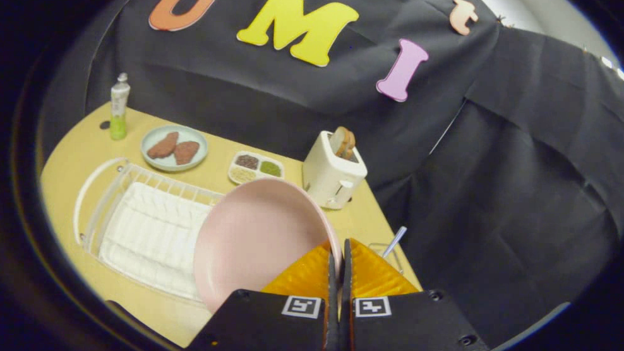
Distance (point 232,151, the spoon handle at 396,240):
22.2 in.
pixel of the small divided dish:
256,168
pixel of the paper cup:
Not in view.
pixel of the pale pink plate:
251,239
